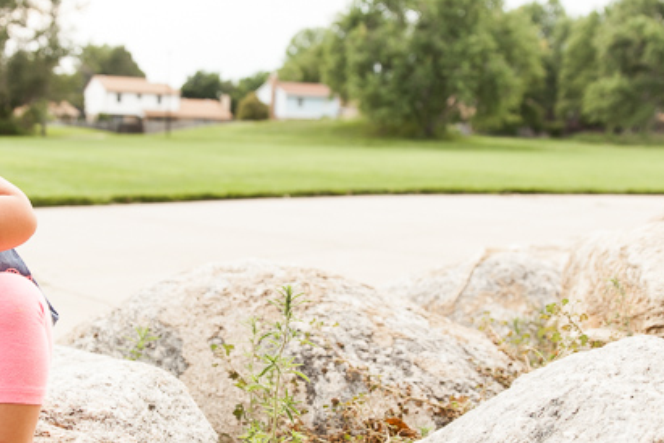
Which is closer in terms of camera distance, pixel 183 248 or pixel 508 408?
pixel 508 408

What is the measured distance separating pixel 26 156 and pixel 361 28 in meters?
30.0

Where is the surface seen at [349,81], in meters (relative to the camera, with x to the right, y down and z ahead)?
(0.85, -7.05, 46.36)

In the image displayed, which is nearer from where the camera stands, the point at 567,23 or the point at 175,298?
the point at 175,298

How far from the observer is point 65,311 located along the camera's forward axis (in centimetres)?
500

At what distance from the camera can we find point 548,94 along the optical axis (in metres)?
66.9

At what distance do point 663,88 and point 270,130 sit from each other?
25863 mm

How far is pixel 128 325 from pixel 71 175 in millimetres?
11550

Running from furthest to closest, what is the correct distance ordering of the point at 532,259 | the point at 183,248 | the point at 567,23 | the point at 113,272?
the point at 567,23 > the point at 183,248 > the point at 113,272 > the point at 532,259

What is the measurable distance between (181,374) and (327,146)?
34235 millimetres

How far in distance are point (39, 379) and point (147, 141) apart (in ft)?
111

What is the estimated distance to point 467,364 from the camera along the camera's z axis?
3.47 meters

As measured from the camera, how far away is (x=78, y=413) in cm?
250

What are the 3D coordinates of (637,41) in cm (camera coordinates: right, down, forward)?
(1892, -1114, 5796)

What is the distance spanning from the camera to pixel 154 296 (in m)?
3.51

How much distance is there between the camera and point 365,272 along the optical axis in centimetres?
671

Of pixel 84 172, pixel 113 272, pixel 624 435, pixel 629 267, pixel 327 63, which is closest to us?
pixel 624 435

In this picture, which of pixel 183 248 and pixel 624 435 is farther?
pixel 183 248

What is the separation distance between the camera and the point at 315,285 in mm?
3527

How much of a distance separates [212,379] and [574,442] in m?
1.52

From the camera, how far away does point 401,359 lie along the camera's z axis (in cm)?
331

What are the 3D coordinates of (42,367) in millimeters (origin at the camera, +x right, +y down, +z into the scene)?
(-691, 349, 2108)

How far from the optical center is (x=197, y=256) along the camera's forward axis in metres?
7.08
